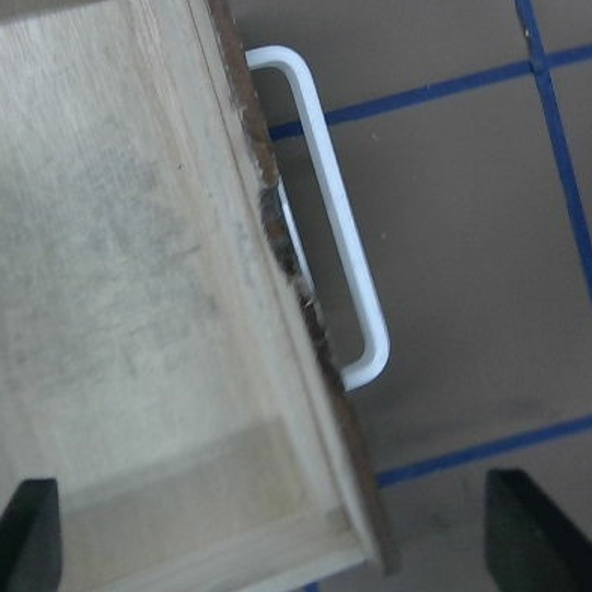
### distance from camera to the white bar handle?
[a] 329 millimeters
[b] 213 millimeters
a

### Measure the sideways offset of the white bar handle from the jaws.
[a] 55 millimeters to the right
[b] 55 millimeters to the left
a

